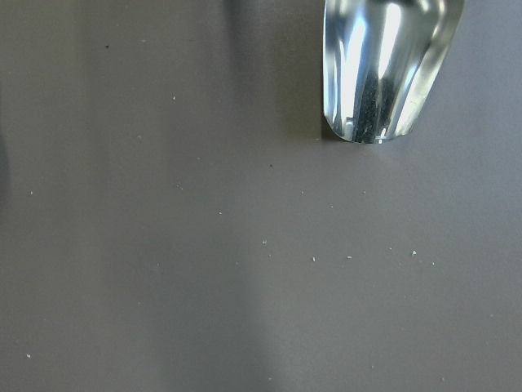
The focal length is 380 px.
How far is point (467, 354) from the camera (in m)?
0.313
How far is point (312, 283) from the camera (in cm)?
31.6
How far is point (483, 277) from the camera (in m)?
0.312
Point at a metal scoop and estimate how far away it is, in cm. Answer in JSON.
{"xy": [385, 46], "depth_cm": 29.0}
